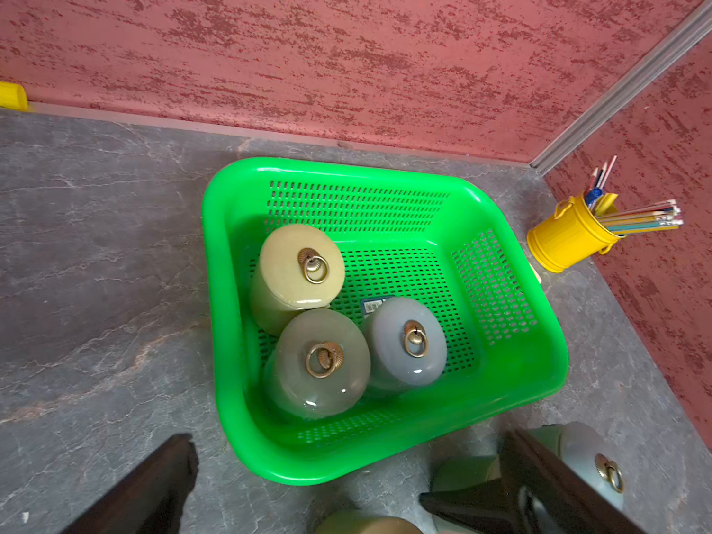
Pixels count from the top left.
- nearer of the spot at pixel (308,100) and the spot at pixel (234,408): The spot at pixel (234,408)
- viewer distance to the spot at pixel (65,371): 25.6 cm
- camera-nearest of the spot at pixel (673,185) and the spot at pixel (170,366): The spot at pixel (170,366)
- camera depth of the spot at pixel (422,122): 59.3 cm
- the spot at pixel (691,30) depth from viewpoint: 56.5 cm
- est. distance the spot at pixel (65,371) to the spot at pixel (234,408): 16.5 cm
